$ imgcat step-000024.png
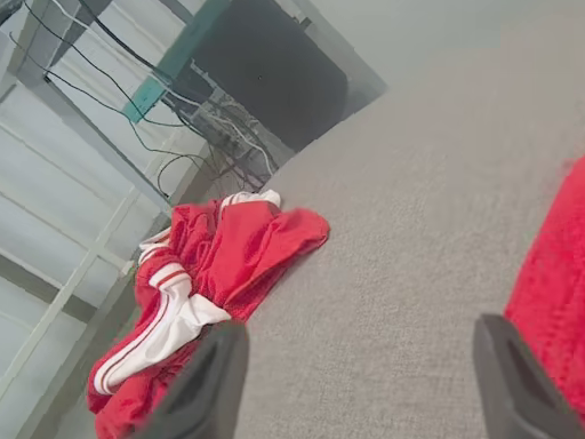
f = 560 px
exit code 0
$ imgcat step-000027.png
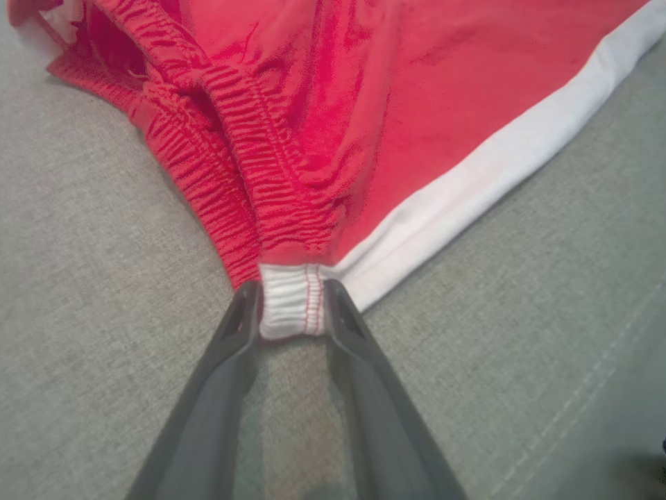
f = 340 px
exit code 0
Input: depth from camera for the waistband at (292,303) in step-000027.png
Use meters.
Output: 0.10 meters
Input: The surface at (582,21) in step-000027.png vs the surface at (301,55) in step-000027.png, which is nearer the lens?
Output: the surface at (301,55) in step-000027.png
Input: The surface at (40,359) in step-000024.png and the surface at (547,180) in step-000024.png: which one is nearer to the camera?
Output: the surface at (547,180) in step-000024.png
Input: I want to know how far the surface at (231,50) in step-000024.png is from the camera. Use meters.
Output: 1.65 meters
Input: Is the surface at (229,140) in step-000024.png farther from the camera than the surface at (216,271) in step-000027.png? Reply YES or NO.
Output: YES
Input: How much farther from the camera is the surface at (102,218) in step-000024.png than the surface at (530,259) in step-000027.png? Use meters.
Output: 2.52 meters
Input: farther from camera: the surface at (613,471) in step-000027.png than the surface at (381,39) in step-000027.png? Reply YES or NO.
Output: NO
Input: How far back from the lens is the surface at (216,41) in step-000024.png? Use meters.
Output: 1.62 meters
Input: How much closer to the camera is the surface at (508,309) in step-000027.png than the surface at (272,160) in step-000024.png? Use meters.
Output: 1.54 meters
